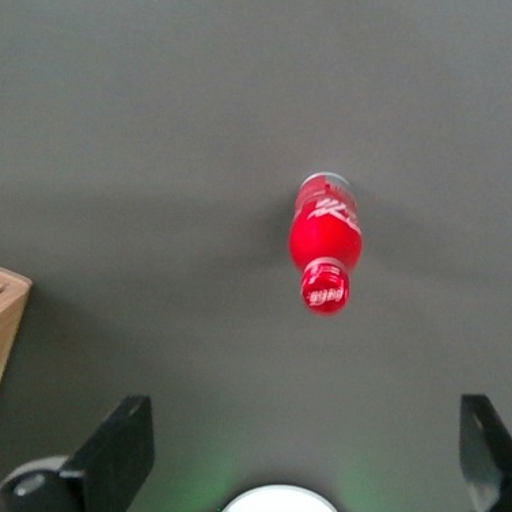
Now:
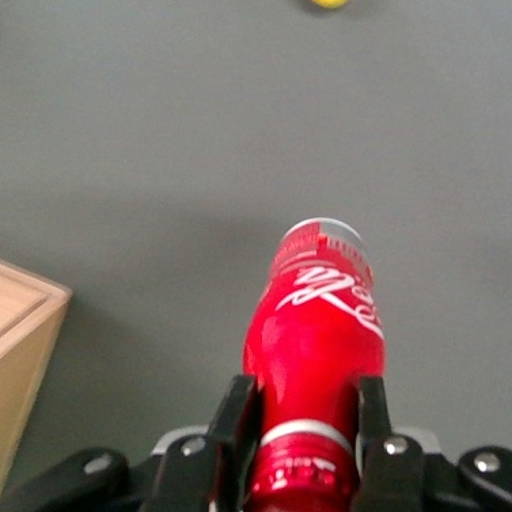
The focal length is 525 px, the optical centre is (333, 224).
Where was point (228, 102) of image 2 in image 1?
[200, 72]
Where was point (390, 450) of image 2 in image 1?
on the gripper
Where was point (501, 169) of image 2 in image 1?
[495, 144]
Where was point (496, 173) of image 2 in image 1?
[489, 148]
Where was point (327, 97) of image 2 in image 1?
[308, 65]
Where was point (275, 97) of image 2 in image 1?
[250, 66]
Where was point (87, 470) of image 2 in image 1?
on the gripper
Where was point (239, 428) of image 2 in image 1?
on the gripper
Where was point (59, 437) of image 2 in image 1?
[23, 439]
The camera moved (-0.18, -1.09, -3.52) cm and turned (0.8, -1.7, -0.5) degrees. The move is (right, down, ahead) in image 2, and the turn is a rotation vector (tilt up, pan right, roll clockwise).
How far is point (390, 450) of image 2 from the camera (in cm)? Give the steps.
Match in image 1: it moves with the camera, so can't triangulate
Depth by eye ≈ 10.5 cm
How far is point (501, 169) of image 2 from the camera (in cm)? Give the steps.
Match in image 1: (495, 144)
Lens distortion: small
With the camera's turn undone = (495, 144) rotated by (-0.8, 1.7, 0.5) degrees = (513, 152)
Shift in y = 152 - 169 = -17 px
Pixels from centre = 152 - 224 = -72 px
Depth = (focal length · move down - pixels from centre · move ahead) / shift = (525 · (-1.09) - (-72) · (-3.52)) / (-17) = (-572.25 - 253.44) / (-17) = -825.69 / (-17) = 48.6 cm
